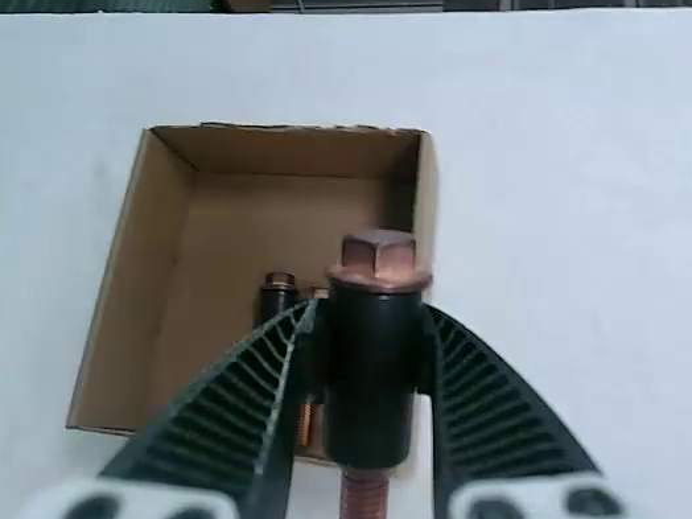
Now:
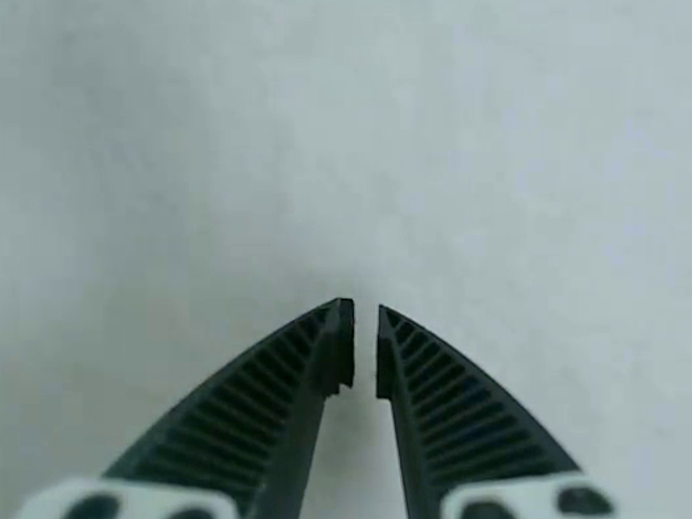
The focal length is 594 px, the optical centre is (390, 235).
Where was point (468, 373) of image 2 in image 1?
on the gripper
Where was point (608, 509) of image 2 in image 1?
on the gripper
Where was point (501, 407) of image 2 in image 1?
on the gripper
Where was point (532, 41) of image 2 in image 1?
out of view
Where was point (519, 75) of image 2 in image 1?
out of view
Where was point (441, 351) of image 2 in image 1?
on the gripper
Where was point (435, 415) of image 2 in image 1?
on the gripper
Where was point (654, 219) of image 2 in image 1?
out of view
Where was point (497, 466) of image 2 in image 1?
on the gripper
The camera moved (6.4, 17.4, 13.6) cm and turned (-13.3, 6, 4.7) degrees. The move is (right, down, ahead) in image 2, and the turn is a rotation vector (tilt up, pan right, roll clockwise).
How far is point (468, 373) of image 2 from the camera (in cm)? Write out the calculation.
In image 1: it moves with the camera, so can't triangulate
Estimated depth ≈ 10.4 cm
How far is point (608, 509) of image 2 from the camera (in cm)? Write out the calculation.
In image 1: it moves with the camera, so can't triangulate
Estimated depth ≈ 7.6 cm
